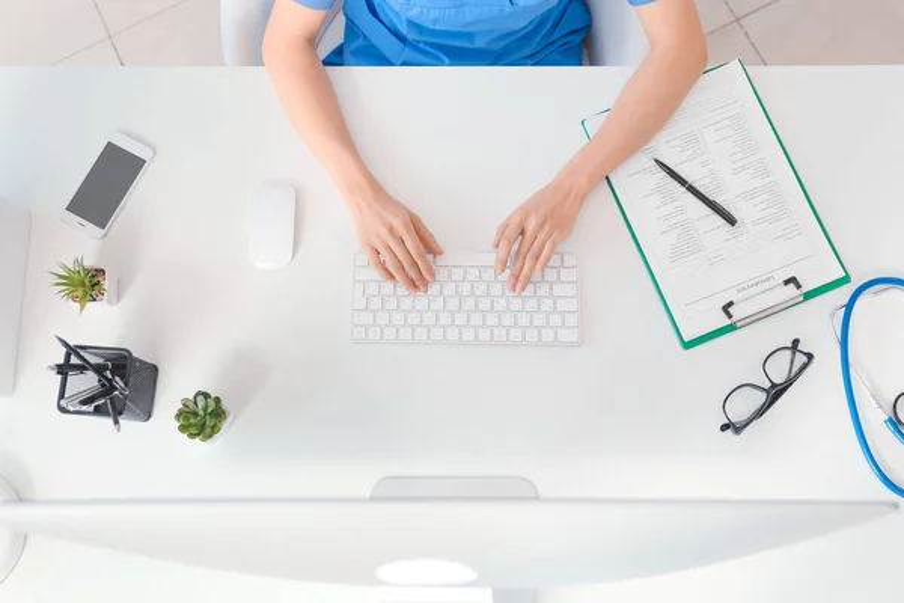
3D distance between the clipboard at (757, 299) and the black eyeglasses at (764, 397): 119 mm
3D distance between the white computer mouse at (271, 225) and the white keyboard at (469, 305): 265 mm
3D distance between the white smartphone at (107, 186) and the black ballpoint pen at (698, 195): 745 mm
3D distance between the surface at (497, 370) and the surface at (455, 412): 73 mm
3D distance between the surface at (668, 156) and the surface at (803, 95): 194 mm
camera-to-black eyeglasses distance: 1109 mm
